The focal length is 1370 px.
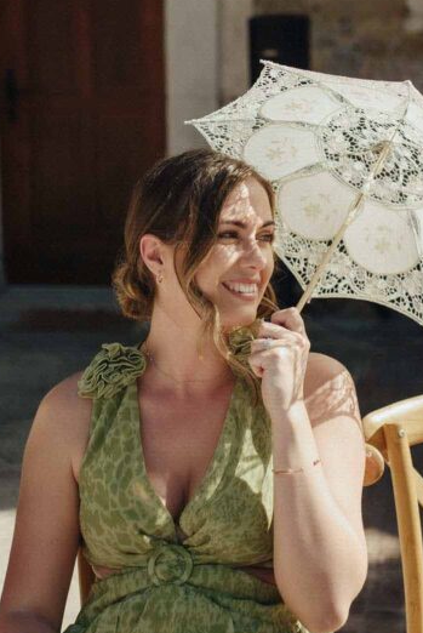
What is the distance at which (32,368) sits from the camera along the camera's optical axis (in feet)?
22.3

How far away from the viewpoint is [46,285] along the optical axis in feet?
29.0

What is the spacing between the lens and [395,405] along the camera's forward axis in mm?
2348

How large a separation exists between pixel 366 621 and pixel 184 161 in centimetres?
209

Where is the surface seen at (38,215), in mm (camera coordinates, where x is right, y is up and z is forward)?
(-1105, 643, 8765)

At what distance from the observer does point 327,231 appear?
215cm

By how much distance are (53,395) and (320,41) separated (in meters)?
6.17

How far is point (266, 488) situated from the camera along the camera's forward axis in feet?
6.67

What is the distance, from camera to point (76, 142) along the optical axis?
862cm

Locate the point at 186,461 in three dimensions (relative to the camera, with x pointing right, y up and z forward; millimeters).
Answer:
(-39, -222, 2084)

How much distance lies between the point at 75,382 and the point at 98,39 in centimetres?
657

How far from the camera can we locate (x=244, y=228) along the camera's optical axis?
2058mm

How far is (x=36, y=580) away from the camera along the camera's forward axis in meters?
2.03

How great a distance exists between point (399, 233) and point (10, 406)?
13.6ft

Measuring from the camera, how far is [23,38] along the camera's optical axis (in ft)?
28.1

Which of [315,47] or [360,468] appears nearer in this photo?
[360,468]

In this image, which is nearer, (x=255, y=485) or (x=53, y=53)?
(x=255, y=485)

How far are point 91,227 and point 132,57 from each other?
108cm

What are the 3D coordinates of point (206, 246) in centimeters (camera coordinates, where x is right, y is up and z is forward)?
(-1, 10, 203)

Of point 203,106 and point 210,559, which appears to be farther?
point 203,106

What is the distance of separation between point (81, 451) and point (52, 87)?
22.2 feet
